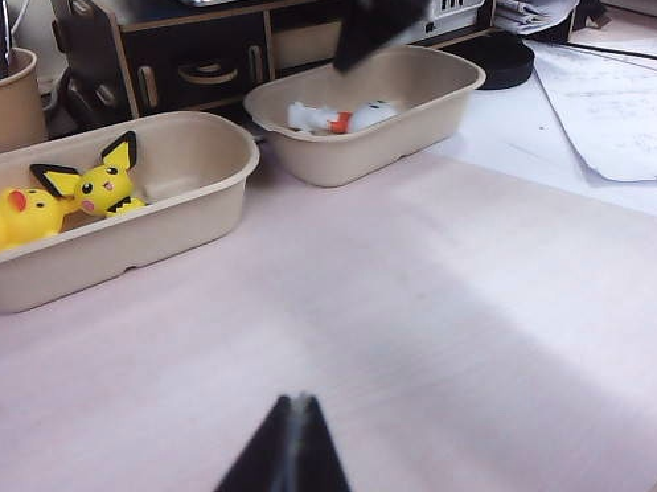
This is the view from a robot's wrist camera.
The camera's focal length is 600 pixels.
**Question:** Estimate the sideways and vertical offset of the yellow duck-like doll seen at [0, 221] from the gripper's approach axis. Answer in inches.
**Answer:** 7.5 inches left; 4.1 inches down

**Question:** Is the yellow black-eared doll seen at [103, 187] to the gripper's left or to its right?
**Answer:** left

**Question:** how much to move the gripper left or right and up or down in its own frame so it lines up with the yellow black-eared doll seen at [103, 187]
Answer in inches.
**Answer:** 5.7 inches left; 3.9 inches down

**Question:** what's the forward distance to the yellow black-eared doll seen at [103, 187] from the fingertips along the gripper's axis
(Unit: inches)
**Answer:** about 9.5 inches

